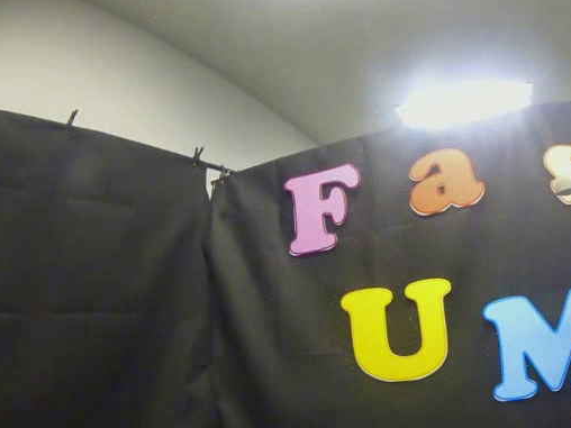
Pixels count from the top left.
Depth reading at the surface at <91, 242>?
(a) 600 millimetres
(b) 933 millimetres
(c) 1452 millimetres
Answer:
b
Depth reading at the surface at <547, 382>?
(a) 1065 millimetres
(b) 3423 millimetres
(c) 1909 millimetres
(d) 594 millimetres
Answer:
d
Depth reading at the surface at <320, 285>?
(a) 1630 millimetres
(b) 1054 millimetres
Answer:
b
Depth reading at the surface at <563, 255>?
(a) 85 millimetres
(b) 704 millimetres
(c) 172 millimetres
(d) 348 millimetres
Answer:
b
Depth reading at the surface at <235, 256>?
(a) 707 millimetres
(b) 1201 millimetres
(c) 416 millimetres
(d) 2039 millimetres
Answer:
b
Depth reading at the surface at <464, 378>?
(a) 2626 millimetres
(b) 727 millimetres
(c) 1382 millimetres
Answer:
b
